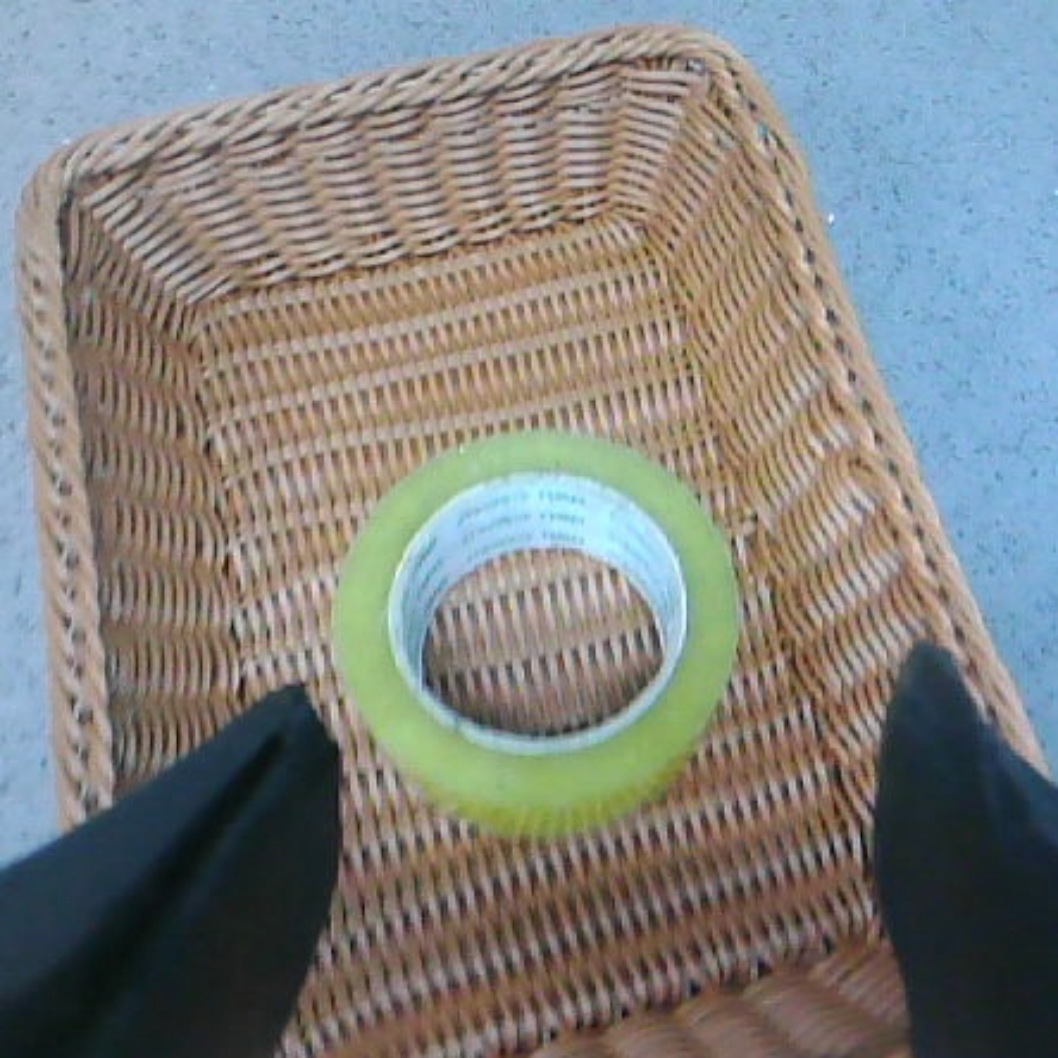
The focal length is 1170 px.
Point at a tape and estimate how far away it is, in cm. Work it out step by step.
Location: (494, 499)
Edges: (436, 802), (633, 451)
Size in the image = sqrt((633 - 436)^2 + (802 - 451)^2) = 403 px
Physical size ≈ 11.2 cm
Distance from the camera = focal length * physical size / size in the image = 1170 * 11.2 / 403 = 32.5 cm
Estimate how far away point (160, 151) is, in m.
0.377
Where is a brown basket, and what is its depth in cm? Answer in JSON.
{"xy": [299, 291], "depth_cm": 42.0}
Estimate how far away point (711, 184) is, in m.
0.403
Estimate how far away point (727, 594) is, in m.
0.322
